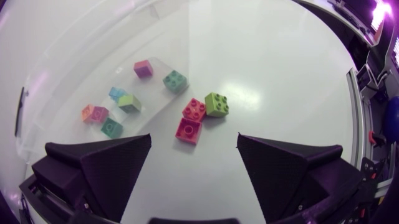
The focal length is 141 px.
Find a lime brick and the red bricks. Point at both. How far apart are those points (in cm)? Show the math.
Lime brick: at (217, 104), depth ≈ 20.7 cm
Red bricks: at (188, 130), depth ≈ 21.3 cm
Offset across the image ≈ 5.8 cm
Depth offset = 21.3 - 20.7 = 0.6 cm
Distance = √(offset across the image² + depth offset²) = √(5.8² + 0.6²) = 5.8 cm
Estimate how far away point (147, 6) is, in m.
0.10
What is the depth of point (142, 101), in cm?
20.0
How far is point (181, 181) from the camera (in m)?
0.19
